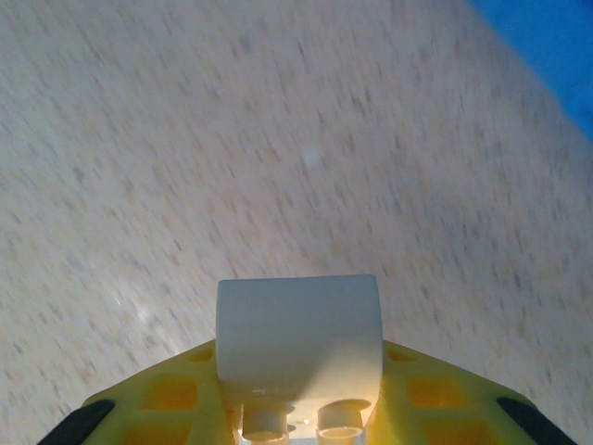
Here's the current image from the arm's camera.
(1) What's the range from the camera to the spot at pixel (x=92, y=312)? Answer in millimeters. Tell me briefly.
Solution: Around 177 mm.
(2) Compared with the spot at pixel (x=108, y=69), is the spot at pixel (x=574, y=428) farther from the camera?
Solution: No.
(3) Which is farther from the spot the photo was taken from, the spot at pixel (x=355, y=22) or the spot at pixel (x=273, y=388)? Answer in a sentence.
Solution: The spot at pixel (x=355, y=22), it's more distant.
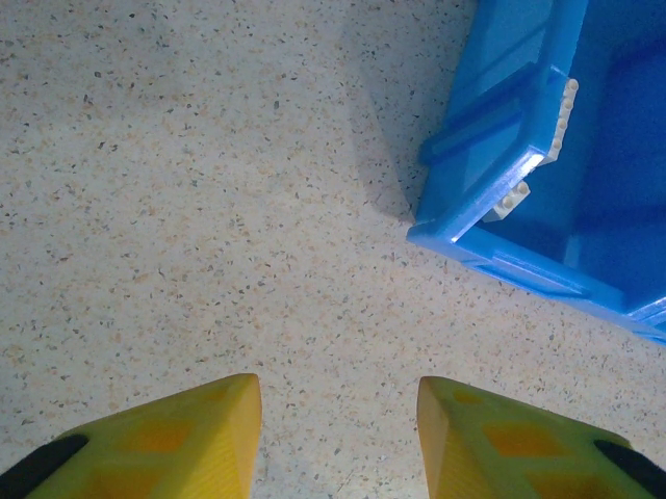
(4) What's the range from the camera to the spot at pixel (x=578, y=89)? Answer in millimeters. Tell me briefly.
Solution: Around 318 mm.
(5) Compared with the spot at pixel (x=361, y=308), is the spot at pixel (x=32, y=297) farther from the camera?
Solution: No.
(6) Which is farther from the spot the photo was taken from, the spot at pixel (x=60, y=75) or the spot at pixel (x=324, y=73)? Answer in a sentence.
Solution: The spot at pixel (x=324, y=73), it's more distant.
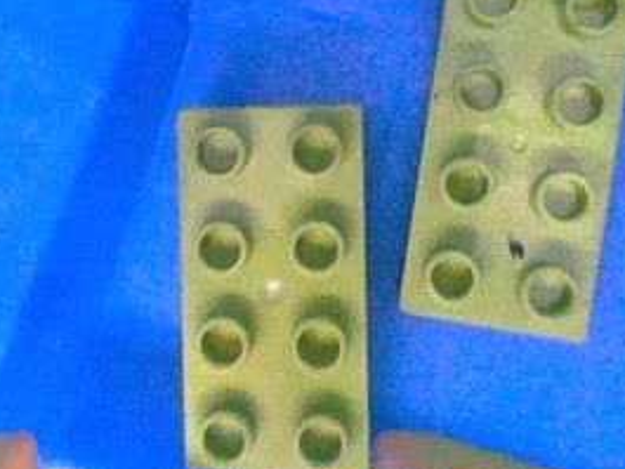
(7) What's the range from the camera to the spot at pixel (x=555, y=163)? Answer in millimeters. Tell me briefly.
Solution: Around 162 mm.
(8) Compared with the spot at pixel (x=524, y=60), is the spot at pixel (x=1, y=467) farther from the camera?
Solution: No.
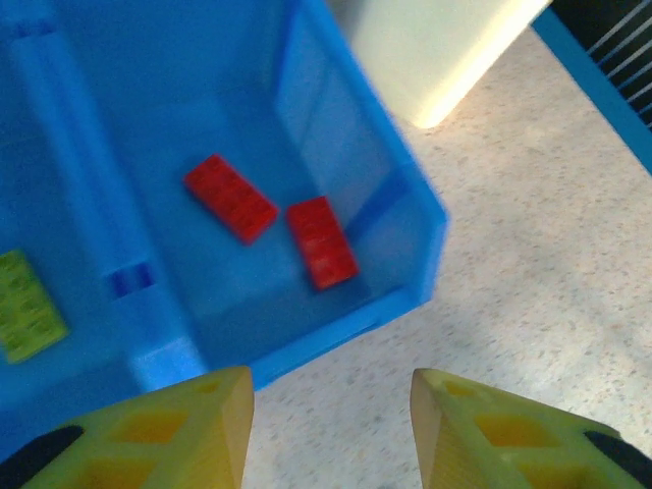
(9) What's the range from the camera to the spot at pixel (x=561, y=381)? Answer in millimeters. Tell me briefly.
Solution: Around 316 mm.
(10) Compared with the spot at pixel (x=106, y=194), is the spot at pixel (x=287, y=388) farther from the camera?
Solution: Yes.
